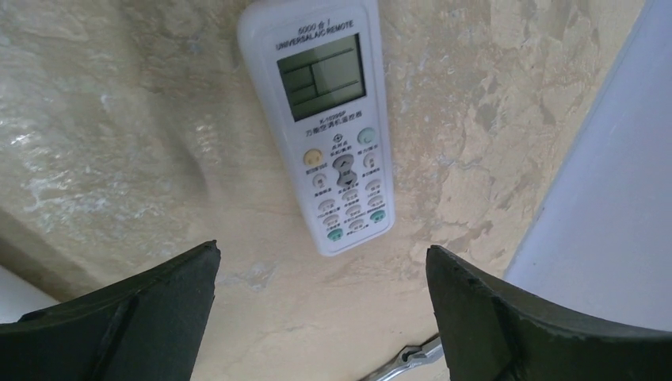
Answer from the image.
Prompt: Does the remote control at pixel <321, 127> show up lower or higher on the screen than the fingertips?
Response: The remote control at pixel <321, 127> is higher in the photo.

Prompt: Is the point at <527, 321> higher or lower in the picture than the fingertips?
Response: In the picture, the point at <527, 321> appears lower than the fingertips.

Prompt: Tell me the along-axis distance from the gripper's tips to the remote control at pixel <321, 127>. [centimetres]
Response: The remaining forward travel before the fingers are even with the remote control at pixel <321, 127> is 3.0 cm.

